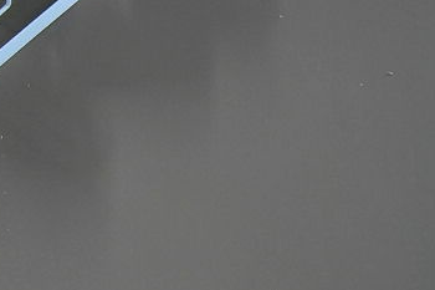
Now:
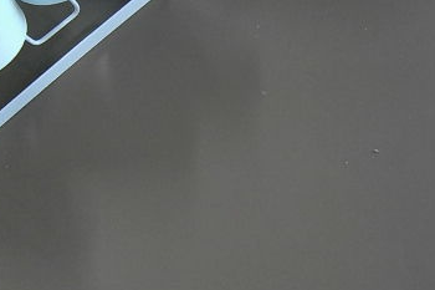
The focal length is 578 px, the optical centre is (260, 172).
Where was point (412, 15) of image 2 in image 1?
out of view
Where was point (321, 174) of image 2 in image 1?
[335, 96]
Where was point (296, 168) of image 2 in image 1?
[311, 89]
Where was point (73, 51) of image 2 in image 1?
out of view
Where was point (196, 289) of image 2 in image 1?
[212, 203]
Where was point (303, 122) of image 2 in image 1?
[319, 45]
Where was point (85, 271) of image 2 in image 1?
[103, 185]
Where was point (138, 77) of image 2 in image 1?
[157, 0]
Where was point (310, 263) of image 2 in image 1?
[322, 180]
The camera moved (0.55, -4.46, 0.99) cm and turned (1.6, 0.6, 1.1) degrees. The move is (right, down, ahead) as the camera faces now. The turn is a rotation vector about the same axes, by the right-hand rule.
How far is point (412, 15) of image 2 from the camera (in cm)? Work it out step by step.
In image 1: out of view, so can't triangulate
Estimated depth ≈ 42.0 cm
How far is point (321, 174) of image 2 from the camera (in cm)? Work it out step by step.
In image 1: (335, 96)
Lens distortion: small
With the camera's turn undone = (335, 96) rotated by (-1.6, -0.6, -1.1) degrees = (327, 111)
Parallax in y = 111 - 174 = -63 px
Pixels from centre = 111 - 172 = -61 px
Depth = (focal length * move down - pixels from centre * move ahead) / parallax = (578 * (-4.46) - (-61) * 0.99) / (-63) = (-2577.88 - (-60.39)) / (-63) = -2517.49 / (-63) = 40.0 cm
